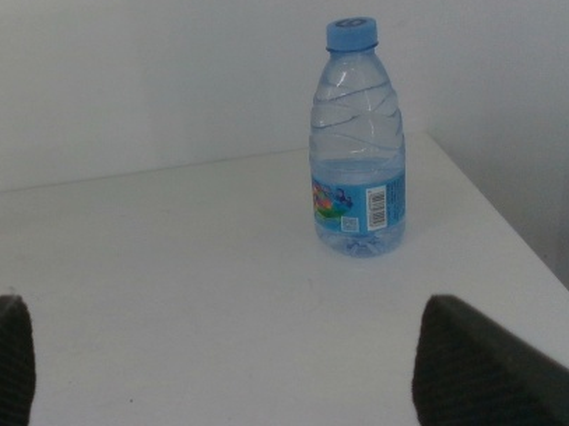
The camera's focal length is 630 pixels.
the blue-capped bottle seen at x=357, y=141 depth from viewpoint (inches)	16
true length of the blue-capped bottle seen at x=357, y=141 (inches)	6
